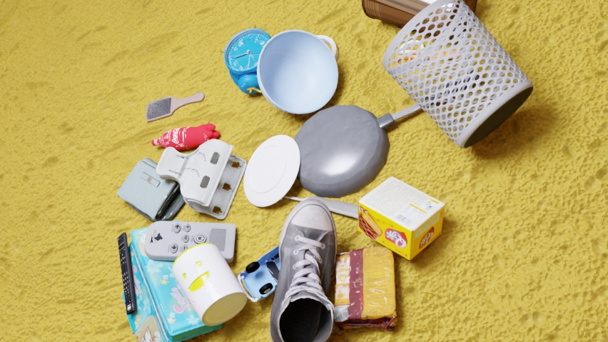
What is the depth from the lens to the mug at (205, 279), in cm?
103.5
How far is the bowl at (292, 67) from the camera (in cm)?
119.1
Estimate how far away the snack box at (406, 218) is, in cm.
99.4
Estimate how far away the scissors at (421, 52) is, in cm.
116.3
